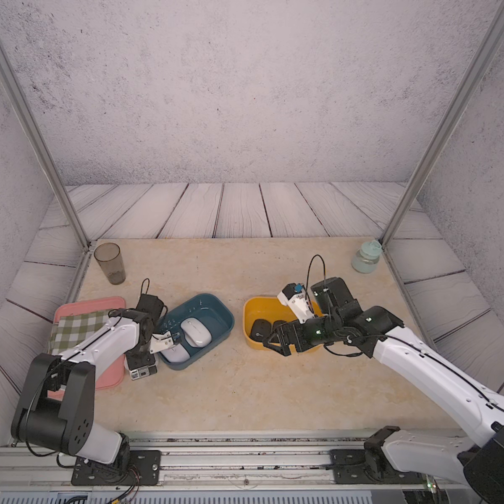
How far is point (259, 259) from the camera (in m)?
1.192
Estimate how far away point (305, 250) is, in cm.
121.2
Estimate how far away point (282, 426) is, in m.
0.813
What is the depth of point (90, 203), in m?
1.147
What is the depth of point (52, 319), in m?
1.009
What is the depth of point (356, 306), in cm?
61.4
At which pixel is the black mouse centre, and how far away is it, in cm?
(261, 329), 96.0 cm
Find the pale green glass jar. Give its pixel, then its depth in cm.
(364, 261), 109.1 cm
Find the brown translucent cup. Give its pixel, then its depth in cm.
(107, 255), 102.5 cm
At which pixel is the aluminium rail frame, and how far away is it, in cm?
(251, 469), 75.5 cm
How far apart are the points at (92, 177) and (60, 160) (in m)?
0.104
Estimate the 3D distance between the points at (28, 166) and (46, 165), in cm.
6.7
